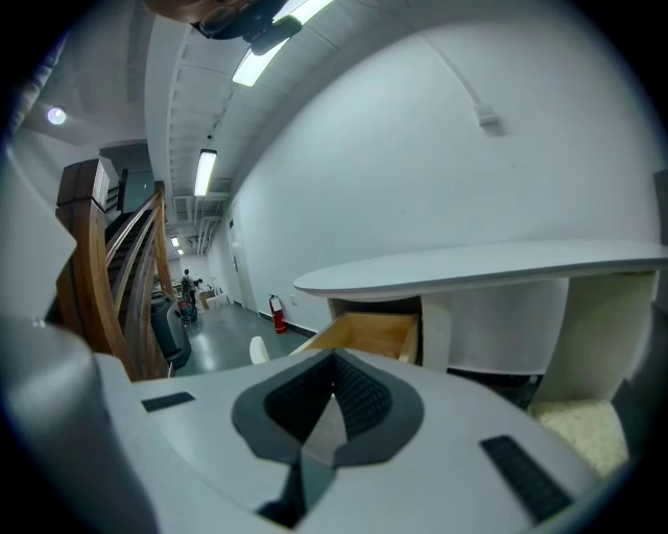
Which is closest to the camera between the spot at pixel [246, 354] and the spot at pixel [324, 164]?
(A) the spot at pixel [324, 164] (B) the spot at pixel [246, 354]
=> (A) the spot at pixel [324, 164]
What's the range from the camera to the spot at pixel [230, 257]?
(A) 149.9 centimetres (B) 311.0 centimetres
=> (B) 311.0 centimetres
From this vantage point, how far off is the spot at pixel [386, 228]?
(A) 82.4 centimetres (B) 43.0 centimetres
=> (A) 82.4 centimetres
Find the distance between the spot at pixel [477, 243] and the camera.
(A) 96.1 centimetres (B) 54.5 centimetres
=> (B) 54.5 centimetres
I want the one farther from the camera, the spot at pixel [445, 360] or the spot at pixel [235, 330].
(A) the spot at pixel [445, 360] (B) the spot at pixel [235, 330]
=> (B) the spot at pixel [235, 330]
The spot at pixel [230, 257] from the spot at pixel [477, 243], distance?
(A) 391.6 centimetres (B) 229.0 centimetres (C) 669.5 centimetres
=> (A) 391.6 centimetres
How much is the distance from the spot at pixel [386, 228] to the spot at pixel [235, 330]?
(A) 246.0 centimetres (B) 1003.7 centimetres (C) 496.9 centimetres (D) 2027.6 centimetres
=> (A) 246.0 centimetres
